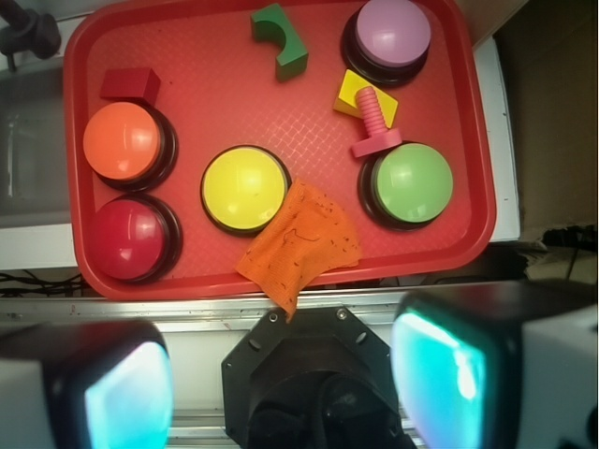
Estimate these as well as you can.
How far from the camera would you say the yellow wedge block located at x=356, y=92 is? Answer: 284 mm
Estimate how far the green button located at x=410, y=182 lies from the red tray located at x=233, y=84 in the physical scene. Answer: 197 mm
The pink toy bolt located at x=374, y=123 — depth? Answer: 276 mm
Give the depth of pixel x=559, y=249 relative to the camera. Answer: 296 mm
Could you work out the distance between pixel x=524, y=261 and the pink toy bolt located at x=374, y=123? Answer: 218 mm
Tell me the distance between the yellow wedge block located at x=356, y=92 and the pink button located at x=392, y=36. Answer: 60 mm
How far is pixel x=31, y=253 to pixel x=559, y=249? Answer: 561 mm
